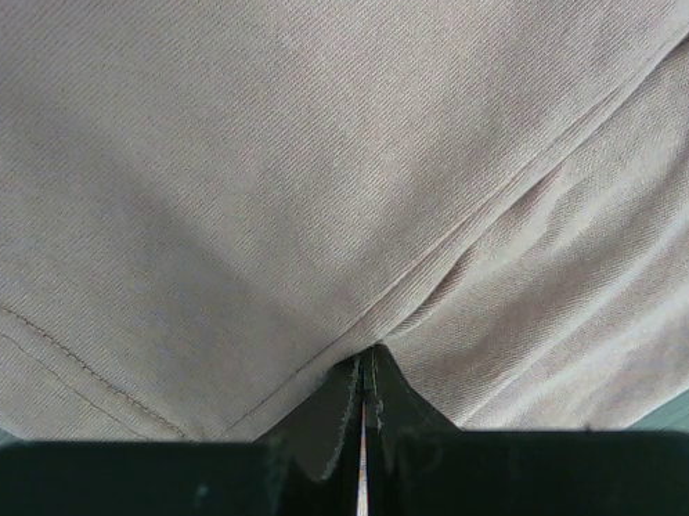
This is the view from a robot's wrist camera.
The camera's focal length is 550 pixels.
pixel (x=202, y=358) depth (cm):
13.5
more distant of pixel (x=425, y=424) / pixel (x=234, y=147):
pixel (x=234, y=147)
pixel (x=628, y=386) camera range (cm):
17.6
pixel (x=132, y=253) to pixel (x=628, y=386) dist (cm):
15.9
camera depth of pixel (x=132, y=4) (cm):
9.6
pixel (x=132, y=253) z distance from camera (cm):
11.9
